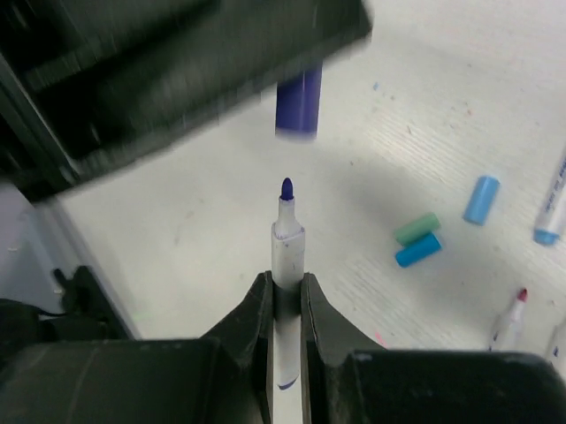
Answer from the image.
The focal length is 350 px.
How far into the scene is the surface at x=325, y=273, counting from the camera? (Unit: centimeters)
28.2 centimeters.

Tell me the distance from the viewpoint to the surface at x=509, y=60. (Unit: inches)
9.1 inches or so.

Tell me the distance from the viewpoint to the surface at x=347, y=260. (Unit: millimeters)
274 millimeters or so.

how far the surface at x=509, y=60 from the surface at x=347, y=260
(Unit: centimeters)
They're about 17.8 centimeters apart.

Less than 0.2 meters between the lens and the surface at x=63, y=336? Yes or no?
no

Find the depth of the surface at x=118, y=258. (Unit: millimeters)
It's about 428 millimeters away.

